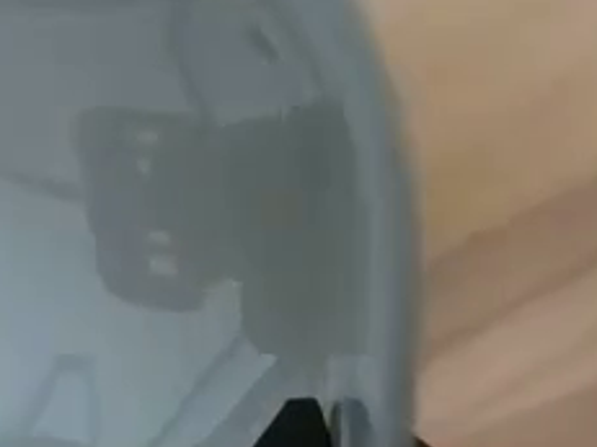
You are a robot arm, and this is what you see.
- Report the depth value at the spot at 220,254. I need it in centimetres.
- Estimated at 17.4cm.
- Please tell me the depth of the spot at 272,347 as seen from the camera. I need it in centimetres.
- 17.3cm or so.
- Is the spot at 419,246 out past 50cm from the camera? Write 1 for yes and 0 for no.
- 0
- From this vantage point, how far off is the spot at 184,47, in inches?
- It's 6.8in away.
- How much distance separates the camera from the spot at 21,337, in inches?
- Maybe 7.1in.
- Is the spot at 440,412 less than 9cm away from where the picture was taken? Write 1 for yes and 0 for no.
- 0
